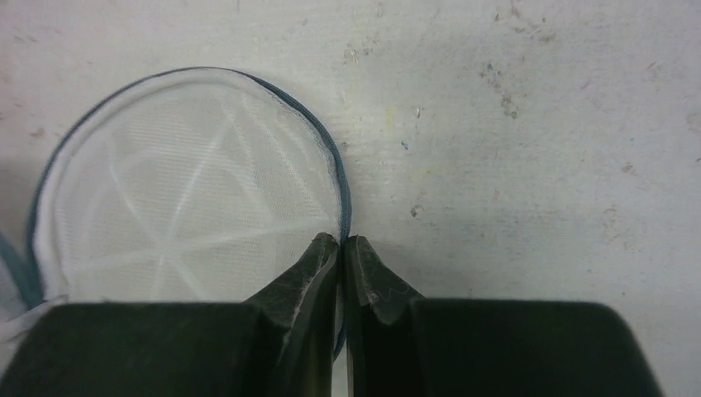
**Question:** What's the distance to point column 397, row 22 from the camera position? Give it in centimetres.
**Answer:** about 17.1 centimetres

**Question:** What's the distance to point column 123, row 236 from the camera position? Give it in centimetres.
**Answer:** about 17.3 centimetres

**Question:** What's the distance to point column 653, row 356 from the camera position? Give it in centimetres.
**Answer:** about 15.7 centimetres

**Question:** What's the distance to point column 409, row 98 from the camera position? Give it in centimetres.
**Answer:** about 17.0 centimetres

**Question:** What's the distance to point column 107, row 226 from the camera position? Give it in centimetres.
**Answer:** about 17.4 centimetres

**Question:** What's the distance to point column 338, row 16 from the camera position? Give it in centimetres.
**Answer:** about 17.4 centimetres

